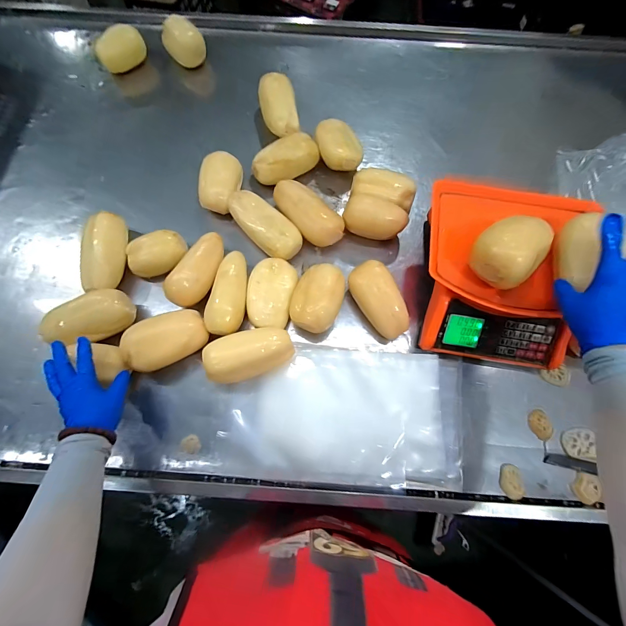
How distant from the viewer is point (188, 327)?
527 millimetres

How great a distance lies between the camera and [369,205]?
0.574m

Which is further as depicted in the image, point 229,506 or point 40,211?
point 229,506

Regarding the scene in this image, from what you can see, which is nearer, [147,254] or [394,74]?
[147,254]

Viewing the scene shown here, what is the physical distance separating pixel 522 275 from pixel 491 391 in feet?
0.743

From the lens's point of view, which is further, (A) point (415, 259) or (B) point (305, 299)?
(A) point (415, 259)

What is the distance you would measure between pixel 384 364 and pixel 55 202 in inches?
29.14

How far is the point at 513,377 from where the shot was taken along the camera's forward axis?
1.871 ft

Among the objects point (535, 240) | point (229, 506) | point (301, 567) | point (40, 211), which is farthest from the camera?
point (229, 506)

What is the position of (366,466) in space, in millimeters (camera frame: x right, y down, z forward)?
(86, 249, 510)

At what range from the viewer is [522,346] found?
535 mm

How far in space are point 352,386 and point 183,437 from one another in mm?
299

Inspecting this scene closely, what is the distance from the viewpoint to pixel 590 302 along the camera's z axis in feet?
1.236

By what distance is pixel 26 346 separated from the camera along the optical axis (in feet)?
1.876

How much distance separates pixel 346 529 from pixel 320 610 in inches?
11.69

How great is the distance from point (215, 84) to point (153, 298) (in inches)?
23.63

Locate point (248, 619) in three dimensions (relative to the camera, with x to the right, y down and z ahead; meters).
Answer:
(-0.044, 0.211, 0.217)

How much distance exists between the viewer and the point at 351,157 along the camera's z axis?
0.638 meters

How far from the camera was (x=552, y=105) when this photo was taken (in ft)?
2.599

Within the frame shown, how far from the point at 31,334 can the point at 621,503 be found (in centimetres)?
86.9

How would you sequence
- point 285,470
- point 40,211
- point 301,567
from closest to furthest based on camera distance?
1. point 301,567
2. point 285,470
3. point 40,211

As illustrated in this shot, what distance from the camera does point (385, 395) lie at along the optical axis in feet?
1.776

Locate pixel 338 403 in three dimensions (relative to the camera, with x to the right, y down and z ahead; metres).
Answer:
(0.044, 0.157, 0.543)
